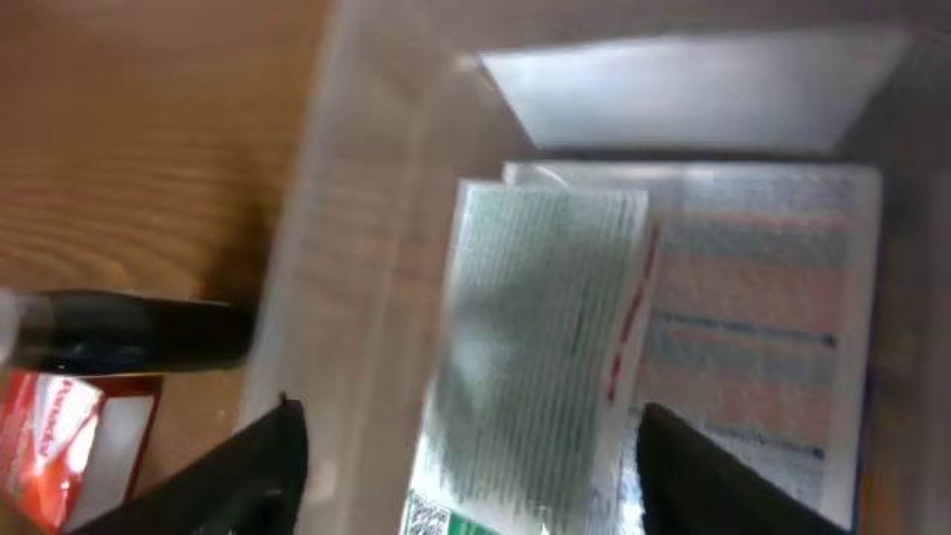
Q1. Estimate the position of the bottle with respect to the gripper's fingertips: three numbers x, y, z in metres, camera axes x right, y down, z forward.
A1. (-0.140, -0.010, 0.078)

